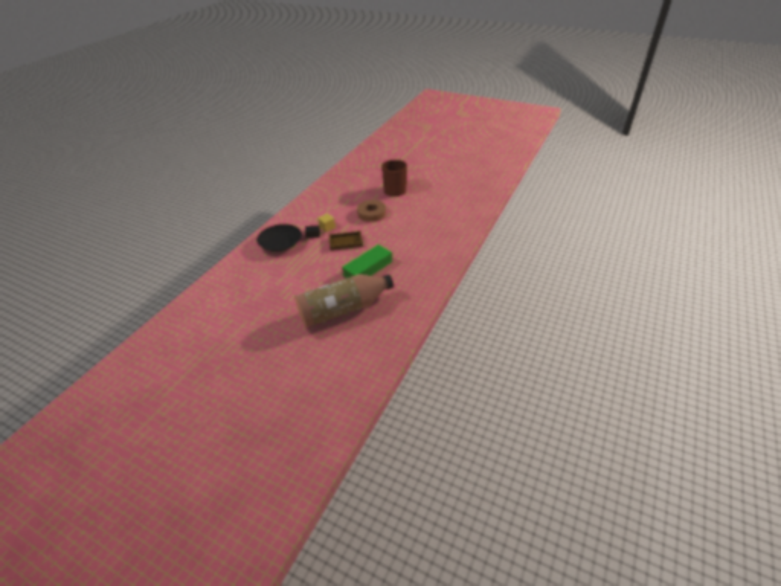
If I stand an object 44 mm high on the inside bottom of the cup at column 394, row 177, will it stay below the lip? Yes
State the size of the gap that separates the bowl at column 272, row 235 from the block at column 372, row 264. ~145 mm
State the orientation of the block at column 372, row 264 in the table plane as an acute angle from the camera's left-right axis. ~45°
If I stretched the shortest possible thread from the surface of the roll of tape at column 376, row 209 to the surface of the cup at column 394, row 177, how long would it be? ~56 mm
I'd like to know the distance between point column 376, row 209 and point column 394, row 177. ~95 mm
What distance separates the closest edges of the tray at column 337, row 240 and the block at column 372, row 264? ~44 mm
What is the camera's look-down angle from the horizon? ~43°
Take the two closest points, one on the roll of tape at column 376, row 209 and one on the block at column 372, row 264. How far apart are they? ~126 mm
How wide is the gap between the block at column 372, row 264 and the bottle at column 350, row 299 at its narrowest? ~20 mm
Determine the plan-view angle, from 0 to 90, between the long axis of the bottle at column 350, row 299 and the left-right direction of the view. ~25°
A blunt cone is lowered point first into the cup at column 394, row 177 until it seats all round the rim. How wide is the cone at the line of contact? ~59 mm
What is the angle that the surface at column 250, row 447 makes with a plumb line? ~90°
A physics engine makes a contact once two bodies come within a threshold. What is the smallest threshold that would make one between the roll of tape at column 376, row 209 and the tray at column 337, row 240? ~54 mm
